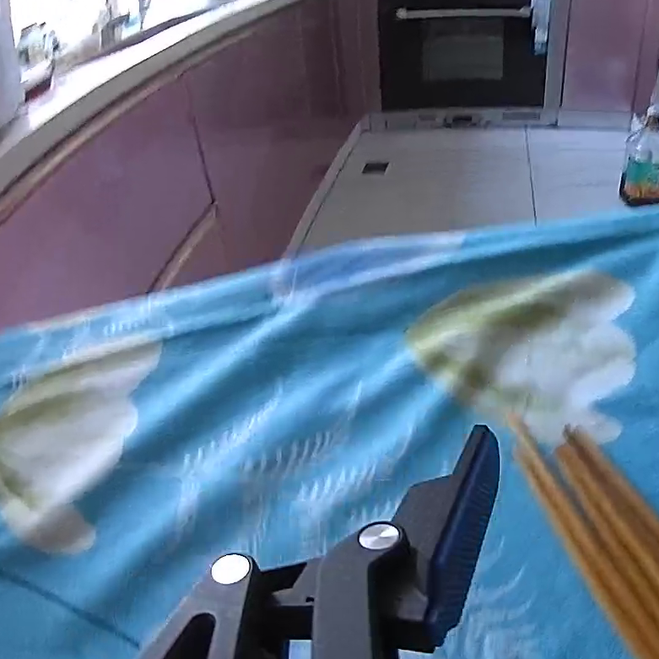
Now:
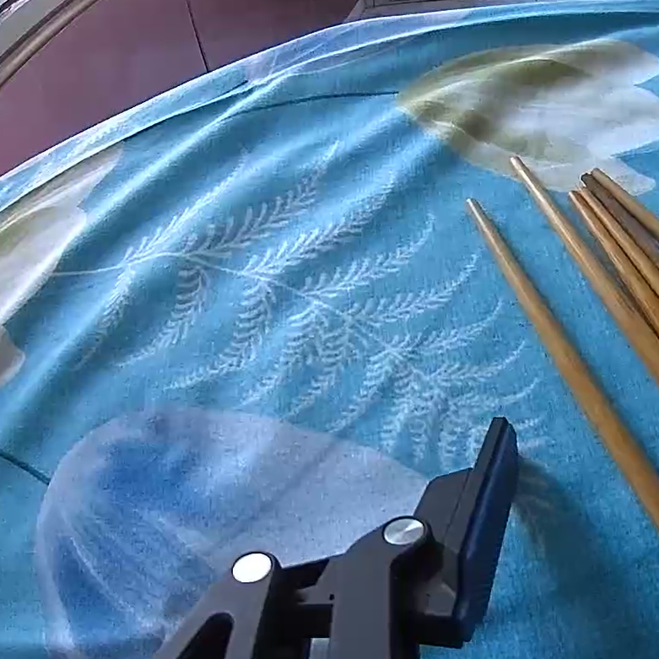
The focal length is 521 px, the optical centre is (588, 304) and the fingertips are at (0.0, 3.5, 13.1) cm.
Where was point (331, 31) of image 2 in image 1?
[345, 253]
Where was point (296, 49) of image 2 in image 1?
[314, 268]
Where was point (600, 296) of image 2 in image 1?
[577, 537]
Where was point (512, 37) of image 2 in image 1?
[501, 268]
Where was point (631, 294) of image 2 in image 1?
[599, 534]
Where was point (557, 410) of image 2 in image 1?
[548, 617]
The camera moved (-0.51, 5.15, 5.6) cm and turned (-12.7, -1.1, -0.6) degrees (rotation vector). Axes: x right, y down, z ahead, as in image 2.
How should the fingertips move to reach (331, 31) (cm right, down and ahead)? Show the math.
Same point in image 1: (345, 253)
Lens distortion: too large to triangulate
Estimated depth ≈ 23.5 cm
Right of the camera ≈ -14.4 cm
Down from the camera ≈ -15.2 cm
From the fingertips = (right, down, depth) - fingertips = (-14.4, -15.2, 23.5) - (0.0, 3.5, 13.1) = (-14.4, -18.7, 10.4) cm
If I closed now, would that point be between the fingertips? no
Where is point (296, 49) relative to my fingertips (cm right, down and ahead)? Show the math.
Same point in image 1: (314, 268)
Lens distortion: too large to triangulate
Estimated depth ≈ 22.5 cm
Right of the camera ≈ -15.9 cm
Down from the camera ≈ -13.9 cm
From the fingertips = (right, down, depth) - fingertips = (-15.9, -13.9, 22.5) - (0.0, 3.5, 13.1) = (-15.9, -17.4, 9.4) cm
If I closed now, would that point be between the fingertips? no
